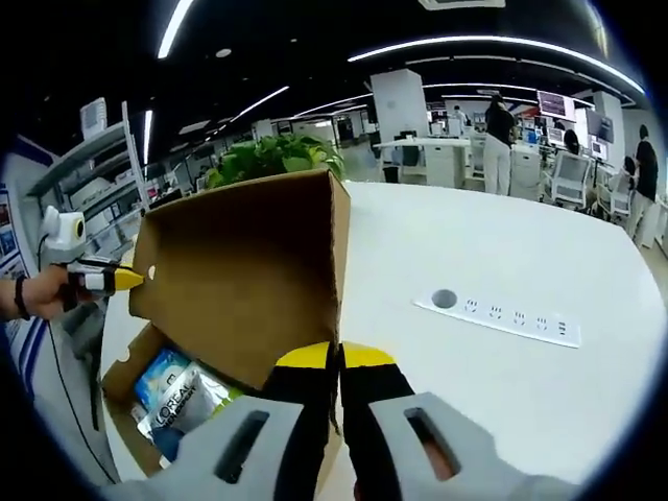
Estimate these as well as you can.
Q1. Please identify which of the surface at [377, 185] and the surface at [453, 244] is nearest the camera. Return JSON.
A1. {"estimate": "surface at [453, 244]"}

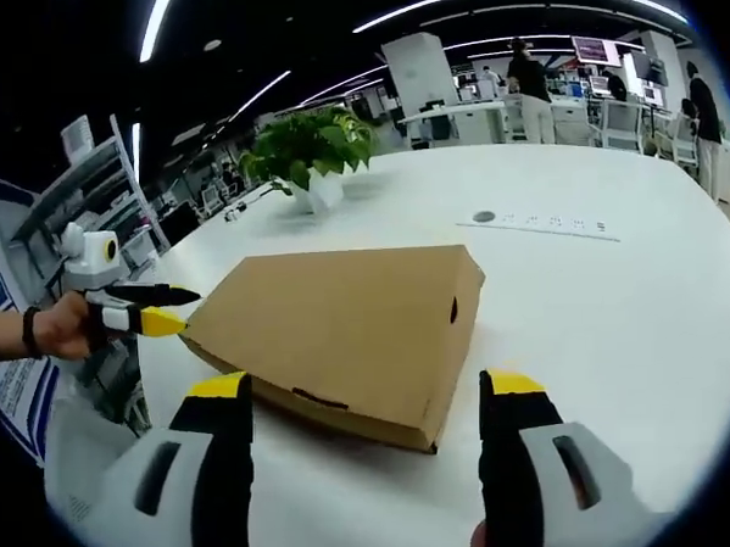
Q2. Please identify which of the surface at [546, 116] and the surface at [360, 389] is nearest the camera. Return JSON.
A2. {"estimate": "surface at [360, 389]"}

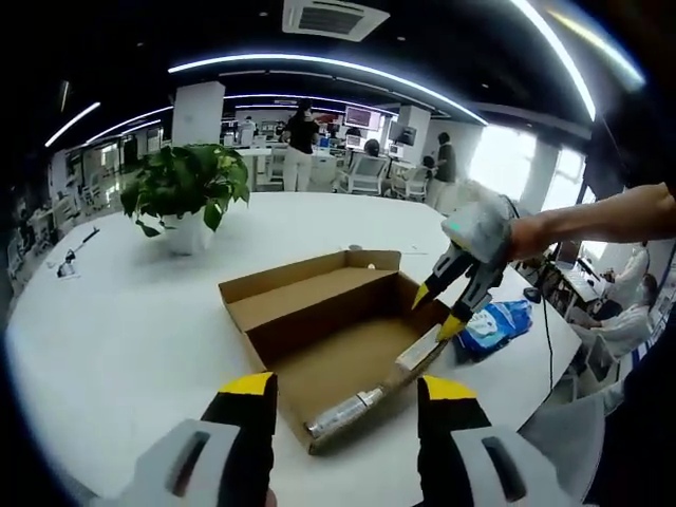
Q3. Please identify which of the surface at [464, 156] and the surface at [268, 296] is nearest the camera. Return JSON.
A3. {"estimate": "surface at [268, 296]"}

